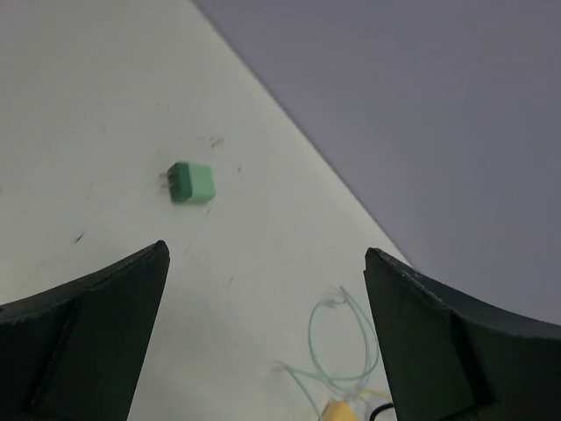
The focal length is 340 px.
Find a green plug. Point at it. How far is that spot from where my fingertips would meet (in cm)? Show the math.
Where the fingertips would meet: at (265, 253), depth ≈ 14.9 cm
Green plug: at (191, 183), depth ≈ 37.7 cm
Ahead = object depth - fingertip depth = 37.7 - 14.9 = 22.8 cm
Right of the fingertips ≈ -9.0 cm
Down from the fingertips ≈ -4.9 cm
Total distance = √(ahead² + right² + down²) = √(22.8² + (-9.0)² + (-4.9)²) = 25.0 cm
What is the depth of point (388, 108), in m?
0.520
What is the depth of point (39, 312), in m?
0.075
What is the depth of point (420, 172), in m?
0.571
